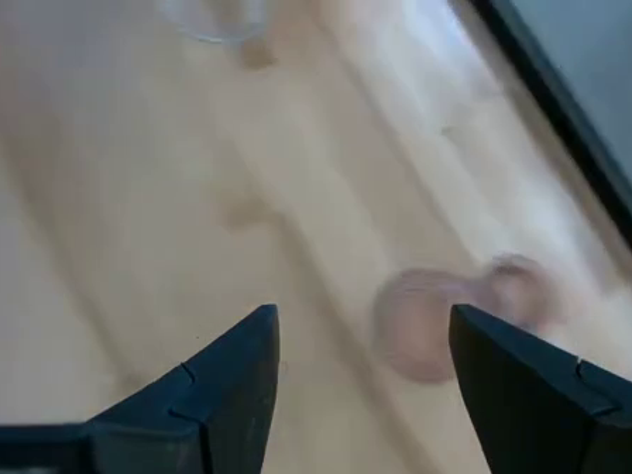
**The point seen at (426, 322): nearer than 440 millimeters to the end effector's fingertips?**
Yes.

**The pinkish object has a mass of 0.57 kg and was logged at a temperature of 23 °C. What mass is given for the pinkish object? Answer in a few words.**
0.57 kg

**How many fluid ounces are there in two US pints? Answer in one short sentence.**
There are 32 US fluid ounces in two US pints.

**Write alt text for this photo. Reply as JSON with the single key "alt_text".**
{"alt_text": "Blurry view of two dark gripper fingers above a pale wooden surface with a pinkish object on it."}

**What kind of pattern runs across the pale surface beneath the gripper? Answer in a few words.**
Wood-like planks or grain

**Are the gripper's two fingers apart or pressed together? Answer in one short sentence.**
The two fingers are apart, with a gap between them.

